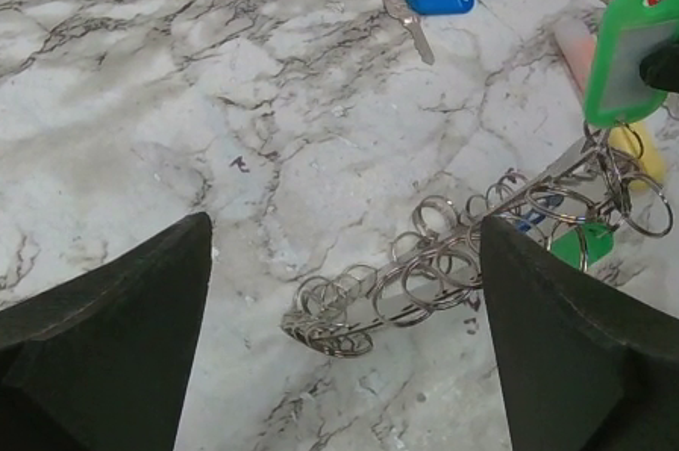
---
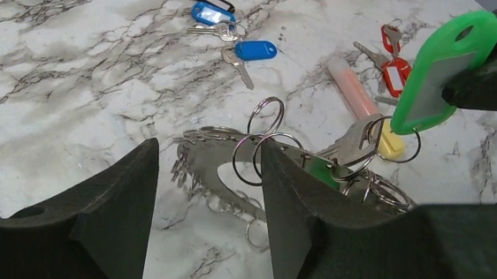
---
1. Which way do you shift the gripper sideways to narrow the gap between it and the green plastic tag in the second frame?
right
